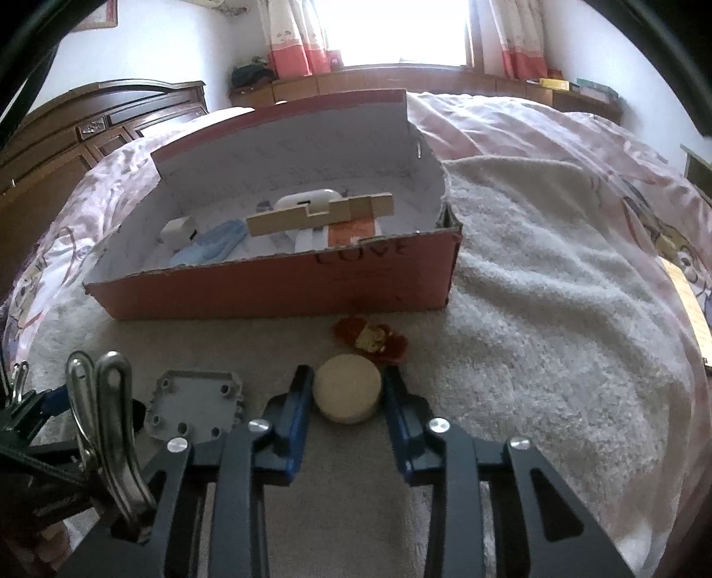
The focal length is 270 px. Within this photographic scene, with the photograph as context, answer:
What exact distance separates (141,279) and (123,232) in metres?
0.13

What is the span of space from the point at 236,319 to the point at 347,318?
0.07m

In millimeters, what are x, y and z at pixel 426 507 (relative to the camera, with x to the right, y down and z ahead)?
(34, 83, 86)

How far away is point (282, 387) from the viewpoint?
13.0 centimetres

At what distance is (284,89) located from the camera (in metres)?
1.72

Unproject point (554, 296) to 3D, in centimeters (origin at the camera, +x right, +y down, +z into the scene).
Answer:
(12.8, -0.5, 13.0)

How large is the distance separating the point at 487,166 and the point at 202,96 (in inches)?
82.43

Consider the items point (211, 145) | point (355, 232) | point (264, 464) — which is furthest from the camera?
point (211, 145)

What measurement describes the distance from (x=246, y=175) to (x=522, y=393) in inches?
11.67

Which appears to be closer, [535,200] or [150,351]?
[150,351]

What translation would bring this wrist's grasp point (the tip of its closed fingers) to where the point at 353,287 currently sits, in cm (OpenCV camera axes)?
(0.4, -4.5, 0.3)

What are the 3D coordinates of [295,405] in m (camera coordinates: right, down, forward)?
(-0.017, 0.036, 0.090)

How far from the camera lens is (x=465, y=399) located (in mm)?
112

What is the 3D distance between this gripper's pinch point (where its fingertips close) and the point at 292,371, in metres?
0.03

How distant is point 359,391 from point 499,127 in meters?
0.39

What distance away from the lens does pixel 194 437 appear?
0.11 metres

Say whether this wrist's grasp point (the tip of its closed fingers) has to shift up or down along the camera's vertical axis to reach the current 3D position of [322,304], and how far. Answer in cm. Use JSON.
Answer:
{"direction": "up", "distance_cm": 3.6}

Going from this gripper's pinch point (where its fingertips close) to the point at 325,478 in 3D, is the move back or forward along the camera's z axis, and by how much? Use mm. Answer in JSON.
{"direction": "back", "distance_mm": 29}

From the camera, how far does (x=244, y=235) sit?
0.693 feet

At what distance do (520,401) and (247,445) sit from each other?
0.12m

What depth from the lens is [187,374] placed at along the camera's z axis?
139 millimetres

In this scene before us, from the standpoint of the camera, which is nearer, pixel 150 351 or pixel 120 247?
pixel 150 351

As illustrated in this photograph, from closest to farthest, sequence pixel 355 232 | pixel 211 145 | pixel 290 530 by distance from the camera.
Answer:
pixel 290 530 → pixel 355 232 → pixel 211 145

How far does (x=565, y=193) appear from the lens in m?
0.19

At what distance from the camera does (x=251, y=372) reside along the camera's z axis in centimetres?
13.8

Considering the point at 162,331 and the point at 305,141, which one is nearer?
the point at 162,331

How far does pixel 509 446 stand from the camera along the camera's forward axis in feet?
0.20
